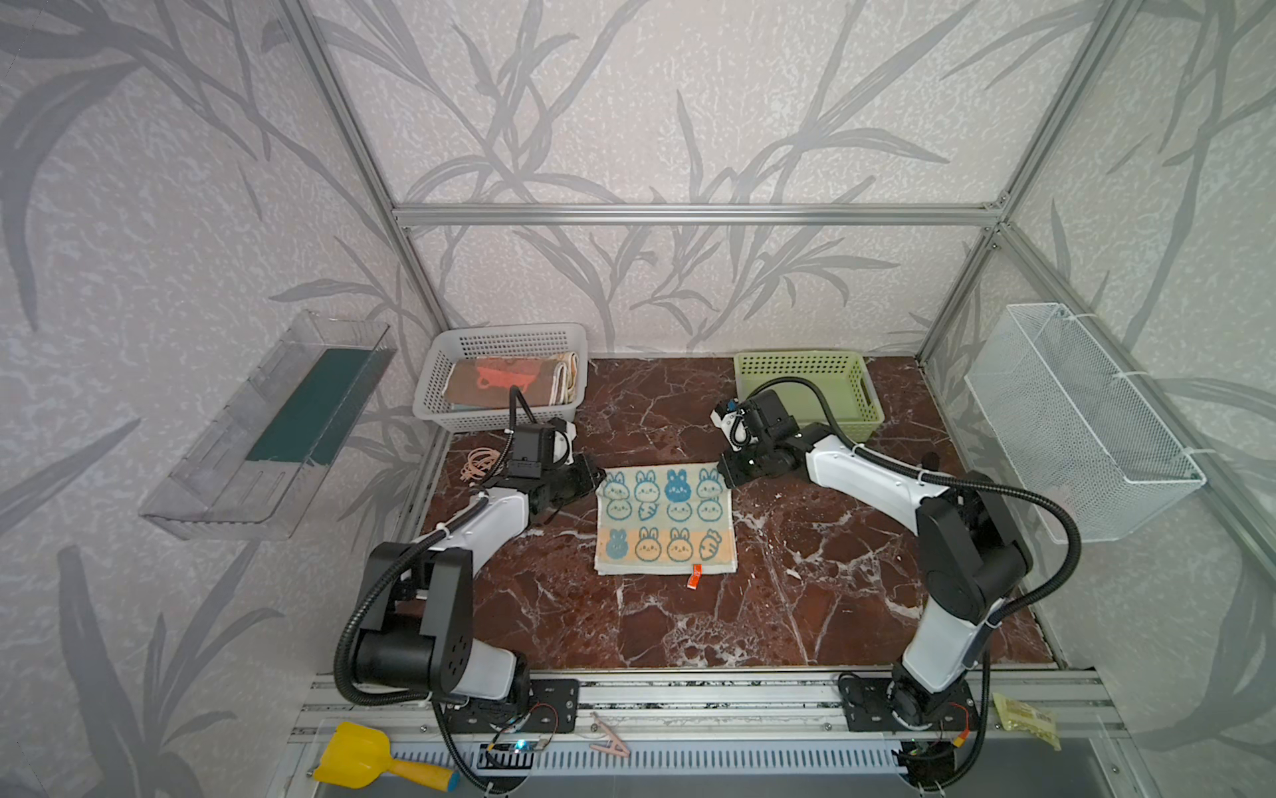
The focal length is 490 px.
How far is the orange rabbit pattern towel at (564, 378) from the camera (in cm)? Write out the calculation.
Opposite edges: (562, 404), (567, 352)
Physical size ≈ 12.3 cm
Apparent size = sqrt((567 - 562)^2 + (404 - 352)^2) = 52 px
Distance = focal length * physical size / apparent size = 490 * 12.3 / 52 = 115.9 cm
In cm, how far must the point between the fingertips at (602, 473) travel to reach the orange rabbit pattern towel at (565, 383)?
26.9
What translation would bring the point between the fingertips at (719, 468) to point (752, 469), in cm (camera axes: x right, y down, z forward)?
4.3, -1.5, -12.4
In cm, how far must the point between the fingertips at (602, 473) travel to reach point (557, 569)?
19.3
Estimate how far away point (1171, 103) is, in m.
0.672
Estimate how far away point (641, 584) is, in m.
0.887
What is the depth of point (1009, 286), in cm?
99.1
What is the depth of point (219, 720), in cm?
62.7
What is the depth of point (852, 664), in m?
0.799
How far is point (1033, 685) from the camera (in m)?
0.792
